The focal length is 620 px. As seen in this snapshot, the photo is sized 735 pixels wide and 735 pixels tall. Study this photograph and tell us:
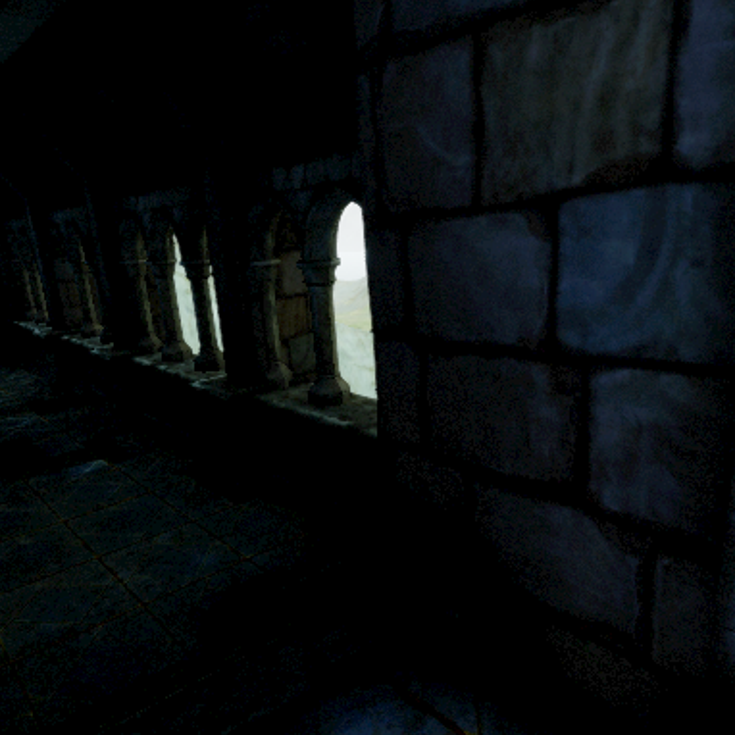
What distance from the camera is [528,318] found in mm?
1868

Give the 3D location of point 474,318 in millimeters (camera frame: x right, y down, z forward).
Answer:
(349, -153, 2039)

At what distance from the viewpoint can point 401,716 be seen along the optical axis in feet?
6.71

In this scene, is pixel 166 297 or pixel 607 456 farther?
pixel 166 297

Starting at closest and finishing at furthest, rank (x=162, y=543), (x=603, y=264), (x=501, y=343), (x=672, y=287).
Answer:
1. (x=672, y=287)
2. (x=603, y=264)
3. (x=501, y=343)
4. (x=162, y=543)

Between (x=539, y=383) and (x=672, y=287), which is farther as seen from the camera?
(x=539, y=383)

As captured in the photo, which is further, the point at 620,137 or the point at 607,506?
the point at 607,506

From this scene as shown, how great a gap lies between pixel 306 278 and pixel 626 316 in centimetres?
406

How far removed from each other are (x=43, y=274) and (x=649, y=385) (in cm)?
1152

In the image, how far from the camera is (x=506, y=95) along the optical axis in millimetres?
1802

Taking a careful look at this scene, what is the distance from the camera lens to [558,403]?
1849 millimetres

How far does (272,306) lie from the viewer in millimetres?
6270

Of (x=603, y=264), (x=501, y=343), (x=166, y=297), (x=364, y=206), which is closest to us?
(x=603, y=264)

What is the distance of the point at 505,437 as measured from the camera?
2027 mm

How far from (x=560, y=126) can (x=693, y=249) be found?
487 mm

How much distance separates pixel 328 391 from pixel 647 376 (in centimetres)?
413

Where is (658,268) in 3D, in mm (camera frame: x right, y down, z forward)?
(726, -240, 1567)

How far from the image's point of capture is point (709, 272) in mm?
1479

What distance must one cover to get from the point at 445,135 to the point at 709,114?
783mm

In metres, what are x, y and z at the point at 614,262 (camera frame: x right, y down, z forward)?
(0.65, -0.27, 1.65)

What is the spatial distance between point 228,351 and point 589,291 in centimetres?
510

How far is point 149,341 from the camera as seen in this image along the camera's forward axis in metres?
8.81

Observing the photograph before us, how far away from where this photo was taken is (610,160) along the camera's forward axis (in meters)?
1.62
